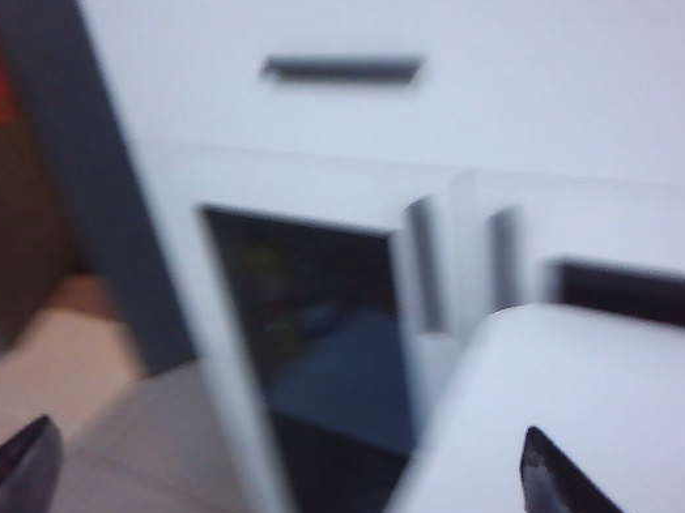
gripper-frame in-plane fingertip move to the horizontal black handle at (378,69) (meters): 0.029 right, 0.077 down
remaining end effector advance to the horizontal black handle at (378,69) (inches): 16.0
